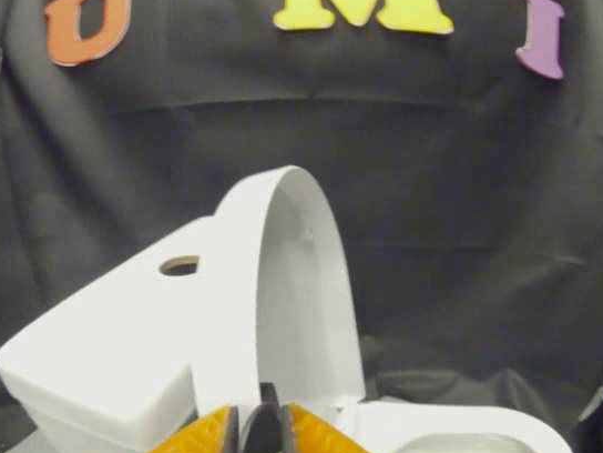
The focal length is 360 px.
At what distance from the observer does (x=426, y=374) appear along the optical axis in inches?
40.96

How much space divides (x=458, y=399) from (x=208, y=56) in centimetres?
135.4

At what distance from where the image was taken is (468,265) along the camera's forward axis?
3.040 ft

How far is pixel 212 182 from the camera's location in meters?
0.91

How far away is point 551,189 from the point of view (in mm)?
803

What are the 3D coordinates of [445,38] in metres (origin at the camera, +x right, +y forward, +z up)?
(0.353, 0.691, 0.530)

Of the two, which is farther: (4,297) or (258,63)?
(4,297)

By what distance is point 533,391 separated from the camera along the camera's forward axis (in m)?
0.85

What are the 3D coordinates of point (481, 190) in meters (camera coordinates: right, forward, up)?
(0.471, 0.848, 0.120)

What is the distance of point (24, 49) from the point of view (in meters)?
0.74

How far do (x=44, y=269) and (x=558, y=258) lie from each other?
1.71 meters

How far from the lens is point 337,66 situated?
76.3 centimetres

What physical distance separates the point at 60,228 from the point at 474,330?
1403 mm

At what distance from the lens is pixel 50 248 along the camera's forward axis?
102.6cm

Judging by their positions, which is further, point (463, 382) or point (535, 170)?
point (463, 382)

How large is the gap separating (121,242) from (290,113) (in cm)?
65.6

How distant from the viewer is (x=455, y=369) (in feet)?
3.35

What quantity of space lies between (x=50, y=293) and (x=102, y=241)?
401 mm

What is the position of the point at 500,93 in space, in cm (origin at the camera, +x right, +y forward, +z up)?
(50.4, 73.7, 39.7)

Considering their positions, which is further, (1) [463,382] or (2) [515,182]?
(1) [463,382]

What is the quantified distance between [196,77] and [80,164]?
448 millimetres
